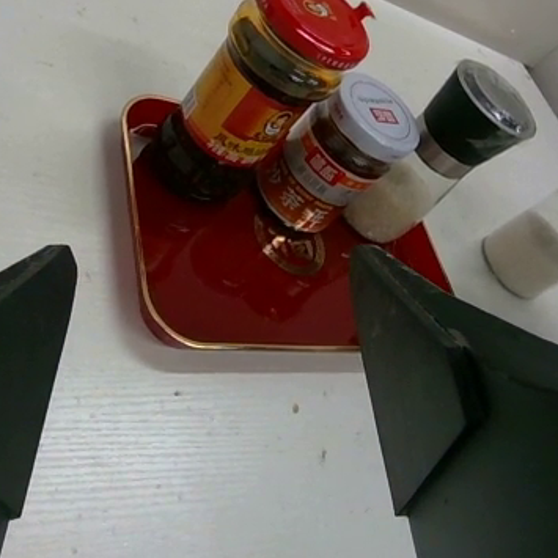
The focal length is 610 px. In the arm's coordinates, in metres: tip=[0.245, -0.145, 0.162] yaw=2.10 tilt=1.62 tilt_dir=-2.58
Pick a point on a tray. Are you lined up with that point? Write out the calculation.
Tray: pixel (228, 280)
Spot straight below the gripper: (23, 455)
Error right in the image ≈ 0.091 m
Error up in the image ≈ 0.114 m
Image right, in the arm's axes = (cos(yaw), sin(yaw)) = (cos(2.10), sin(2.10)) = (-0.505, 0.863)
Image up, in the arm's axes = (-sin(yaw), cos(yaw)) = (-0.863, -0.505)
Move = error right × image right + error up × image up = 0.091 × (-0.505, 0.863) + 0.114 × (-0.863, -0.505) = (-0.144, 0.021) m
Target = tip + move = (0.245, -0.145) + (-0.144, 0.021) = (0.101, -0.124) m
Distance to move = √((-0.144)² + 0.021²) = 0.146 m
Lined up (within 0.02 m)? 0.146 ≥ 0.02, so no
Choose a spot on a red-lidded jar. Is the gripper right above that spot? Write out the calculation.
Red-lidded jar: pixel (294, 36)
Spot straight below the gripper: (23, 455)
Error right in the image ≈ 0.048 m
Error up in the image ≈ 0.156 m
Image right, in the arm's axes = (cos(yaw), sin(yaw)) = (cos(2.10), sin(2.10)) = (-0.505, 0.863)
Image up, in the arm's axes = (-sin(yaw), cos(yaw)) = (-0.863, -0.505)
Move = error right × image right + error up × image up = 0.048 × (-0.505, 0.863) + 0.156 × (-0.863, -0.505) = (-0.159, -0.037) m
Target = tip + move = (0.245, -0.145) + (-0.159, -0.037) = (0.086, -0.182) m
Distance to move = √((-0.159)² + (-0.037)²) = 0.163 m
Lined up (within 0.02 m)? 0.163 ≥ 0.02, so no
